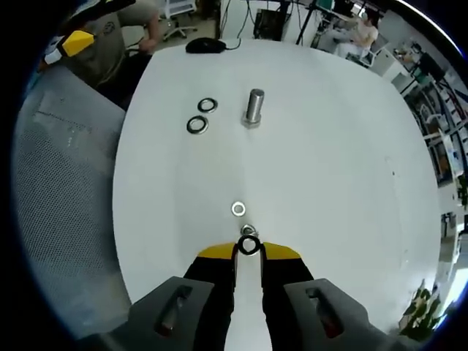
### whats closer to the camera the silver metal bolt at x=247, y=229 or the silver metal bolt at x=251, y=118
the silver metal bolt at x=247, y=229

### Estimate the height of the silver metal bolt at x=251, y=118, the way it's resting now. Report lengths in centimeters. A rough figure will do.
7 cm

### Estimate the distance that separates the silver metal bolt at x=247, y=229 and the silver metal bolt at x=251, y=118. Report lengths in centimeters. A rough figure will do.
16 cm

